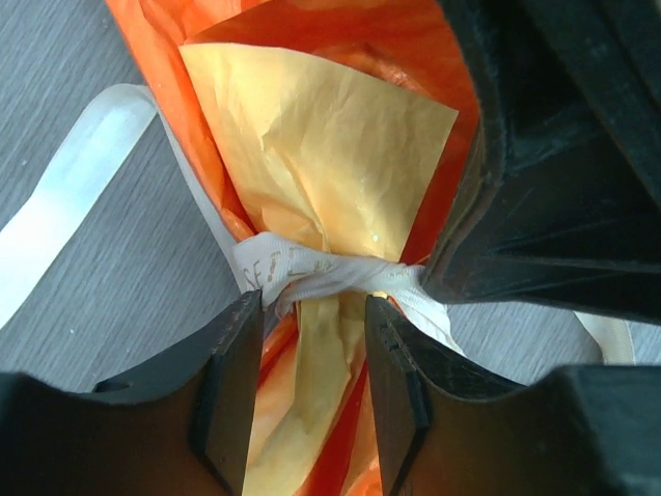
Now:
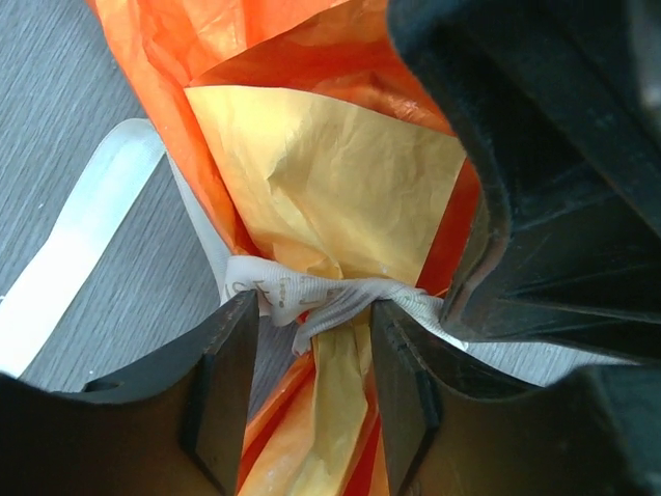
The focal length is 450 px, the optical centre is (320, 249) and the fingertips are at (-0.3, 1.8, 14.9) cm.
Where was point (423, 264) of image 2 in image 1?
[410, 229]
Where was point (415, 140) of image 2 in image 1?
[407, 106]
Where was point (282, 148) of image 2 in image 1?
[278, 107]
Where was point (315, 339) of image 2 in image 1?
[299, 303]
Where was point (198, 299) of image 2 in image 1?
[183, 262]
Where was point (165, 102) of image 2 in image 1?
[159, 59]
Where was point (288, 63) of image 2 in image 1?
[285, 27]
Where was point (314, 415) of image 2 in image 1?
[295, 377]
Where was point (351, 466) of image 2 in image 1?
[331, 427]
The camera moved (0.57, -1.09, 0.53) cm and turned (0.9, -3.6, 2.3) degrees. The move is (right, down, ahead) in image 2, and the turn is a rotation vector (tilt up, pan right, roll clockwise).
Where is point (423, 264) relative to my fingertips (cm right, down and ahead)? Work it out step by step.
Match in image 1: (410, 229)
Lens distortion: small
Corrected for the turn = (410, 229) rotated by (-0.9, 3.6, -2.3) degrees = (439, 232)
Disparity in y = 232 − 264 = -32 px
Pixels from centre = 232 − 249 = -17 px
Depth = (focal length × move down − pixels from centre × move ahead) ÷ disparity = (450 × (-1.09) − (-17) × 0.53) ÷ (-32) = (-490.5 − (-9.01)) ÷ (-32) = -481.49 ÷ (-32) = 15.0 cm
Right of the camera = (x − centre x) × depth ÷ focal length = (423 − 320) × 15.0 ÷ 450 = 3.4 cm
Down from the camera = (y − centre y) × depth ÷ focal length = (264 − 249) × 15.0 ÷ 450 = 0.5 cm
Offset = (right, down, depth) − fingertips = (3.4, 0.5, 15.0) − (-0.3, 1.8, 14.9) = (3.7, -1.3, 0.1) cm
Between the fingers? maybe
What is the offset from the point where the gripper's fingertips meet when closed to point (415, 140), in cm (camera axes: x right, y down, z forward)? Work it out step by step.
Match in image 1: (407, 106)
Lens distortion: small
Corrected for the turn = (407, 106) rotated by (-0.9, 3.6, -2.3) degrees = (430, 108)
Disparity in y = 108 − 140 = -32 px
Pixels from centre = 108 − 249 = -141 px
Depth = (focal length × move down − pixels from centre × move ahead) ÷ disparity = (450 × (-1.09) − (-141) × 0.53) ÷ (-32) = (-490.5 − (-74.73)) ÷ (-32) = -415.77 ÷ (-32) = 13.0 cm
Right of the camera = (x − centre x) × depth ÷ focal length = (415 − 320) × 13.0 ÷ 450 = 2.7 cm
Down from the camera = (y − centre y) × depth ÷ focal length = (140 − 249) × 13.0 ÷ 450 = -3.1 cm
Offset = (right, down, depth) − fingertips = (2.7, -3.1, 13.0) − (-0.3, 1.8, 14.9) = (3.0, -4.9, -1.9) cm
Between the fingers? no
